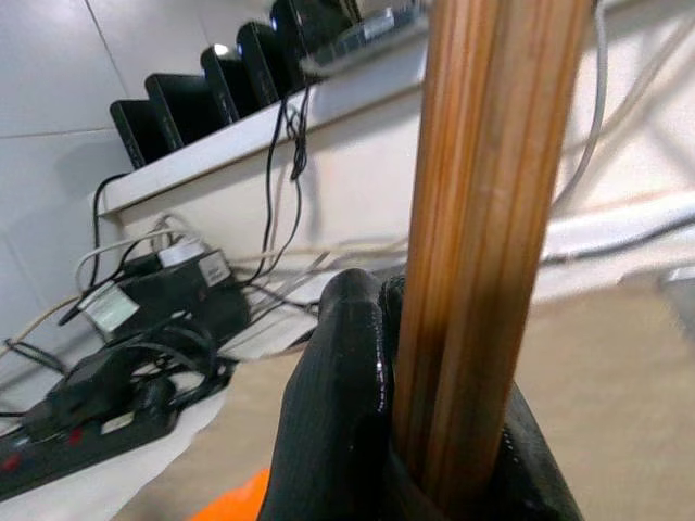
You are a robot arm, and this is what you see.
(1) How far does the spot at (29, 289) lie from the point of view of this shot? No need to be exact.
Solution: Maybe 59 centimeters.
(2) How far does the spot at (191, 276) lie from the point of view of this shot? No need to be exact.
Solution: Maybe 52 centimeters.
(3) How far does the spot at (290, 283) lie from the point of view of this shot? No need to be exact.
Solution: Maybe 56 centimeters.
